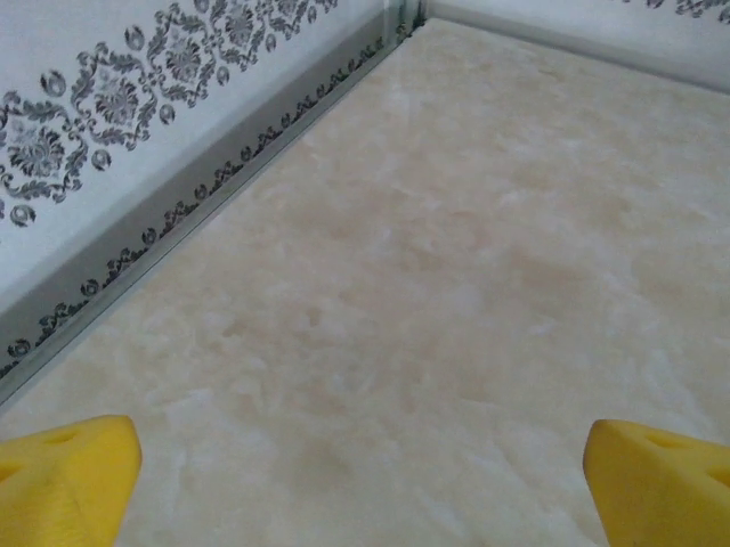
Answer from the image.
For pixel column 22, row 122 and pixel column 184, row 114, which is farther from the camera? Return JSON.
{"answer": "pixel column 184, row 114"}
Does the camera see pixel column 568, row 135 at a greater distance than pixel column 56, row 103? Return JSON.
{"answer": true}
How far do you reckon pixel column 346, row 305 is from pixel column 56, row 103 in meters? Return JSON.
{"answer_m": 0.211}
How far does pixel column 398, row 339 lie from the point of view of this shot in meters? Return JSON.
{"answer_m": 0.264}
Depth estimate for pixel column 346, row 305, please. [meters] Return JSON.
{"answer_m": 0.278}
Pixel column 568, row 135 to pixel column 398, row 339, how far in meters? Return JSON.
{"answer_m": 0.237}
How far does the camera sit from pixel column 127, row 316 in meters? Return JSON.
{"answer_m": 0.279}
